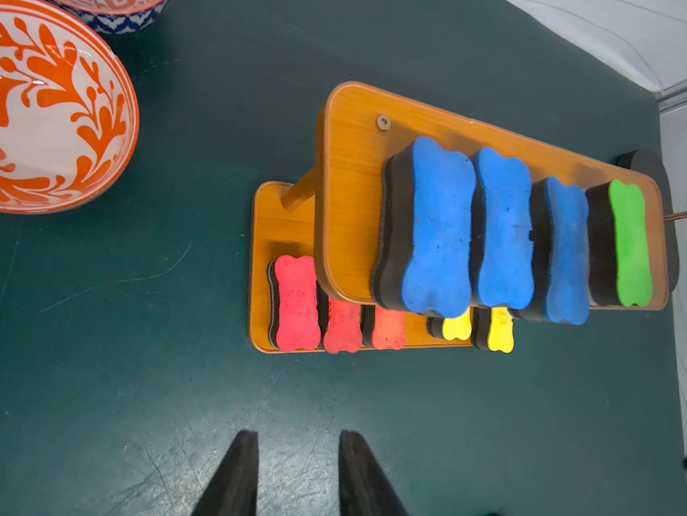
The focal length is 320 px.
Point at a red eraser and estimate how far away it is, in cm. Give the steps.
Position in the image: (293, 335)
Endpoints: (272, 303), (317, 303)
Size in pixels = 317 - 272 = 45 px
Real size ~ 3.6 cm
Distance from the camera = focal length * real size / size in pixels = 320 * 3.6 / 45 = 25.6 cm
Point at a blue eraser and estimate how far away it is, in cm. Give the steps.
Position in the image: (503, 247)
Endpoints: (500, 155), (503, 306)
Size in pixels = sqrt((503 - 500)**2 + (306 - 155)**2) = 151 px
Real size ~ 6.8 cm
Distance from the camera = focal length * real size / size in pixels = 320 * 6.8 / 151 = 14.4 cm
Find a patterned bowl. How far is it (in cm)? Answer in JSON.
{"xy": [3, 94], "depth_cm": 19.4}
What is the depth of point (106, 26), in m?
0.201
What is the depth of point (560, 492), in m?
0.391
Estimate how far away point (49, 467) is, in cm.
20.5
